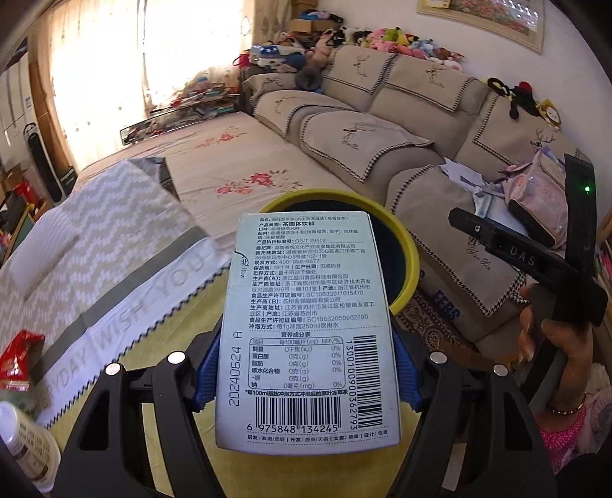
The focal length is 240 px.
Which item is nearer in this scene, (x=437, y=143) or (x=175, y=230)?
(x=175, y=230)

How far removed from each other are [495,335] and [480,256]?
0.38 metres

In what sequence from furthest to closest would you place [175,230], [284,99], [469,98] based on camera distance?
[284,99]
[469,98]
[175,230]

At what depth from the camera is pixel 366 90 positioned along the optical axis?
1443 millimetres

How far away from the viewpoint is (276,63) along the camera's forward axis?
5.433 feet

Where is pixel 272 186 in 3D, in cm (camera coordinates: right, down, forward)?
(-16.5, -34.3, 118.7)

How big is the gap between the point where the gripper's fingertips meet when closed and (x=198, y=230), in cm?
17.1

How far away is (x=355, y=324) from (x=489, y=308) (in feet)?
2.89

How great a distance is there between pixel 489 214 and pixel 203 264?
87.9 cm

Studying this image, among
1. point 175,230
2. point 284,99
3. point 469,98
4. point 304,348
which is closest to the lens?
point 304,348

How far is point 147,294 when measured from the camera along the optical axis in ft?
0.61

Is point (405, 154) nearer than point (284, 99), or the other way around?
point (405, 154)

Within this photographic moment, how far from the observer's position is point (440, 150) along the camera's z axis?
113.5 centimetres

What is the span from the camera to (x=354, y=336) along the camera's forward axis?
8.8 cm

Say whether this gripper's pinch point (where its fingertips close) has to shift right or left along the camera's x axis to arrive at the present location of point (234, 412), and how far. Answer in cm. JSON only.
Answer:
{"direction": "left", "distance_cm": 2.6}

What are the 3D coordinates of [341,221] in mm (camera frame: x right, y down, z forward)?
(20, -16, 122)

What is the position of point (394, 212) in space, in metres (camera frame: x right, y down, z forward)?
(0.382, -0.170, 0.940)

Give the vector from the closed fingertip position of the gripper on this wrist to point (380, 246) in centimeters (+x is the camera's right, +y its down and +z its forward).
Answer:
(12.5, -4.5, 24.3)

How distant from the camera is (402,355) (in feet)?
0.26

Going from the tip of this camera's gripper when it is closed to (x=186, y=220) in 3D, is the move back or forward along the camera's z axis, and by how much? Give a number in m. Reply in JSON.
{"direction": "forward", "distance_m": 0.117}

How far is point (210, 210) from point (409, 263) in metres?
0.97

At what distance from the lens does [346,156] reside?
1.10 m

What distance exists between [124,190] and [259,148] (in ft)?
4.51

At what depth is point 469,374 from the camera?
0.200ft

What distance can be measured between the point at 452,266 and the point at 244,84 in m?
2.30

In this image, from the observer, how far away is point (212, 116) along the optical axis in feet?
6.37

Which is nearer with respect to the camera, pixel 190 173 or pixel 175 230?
pixel 175 230
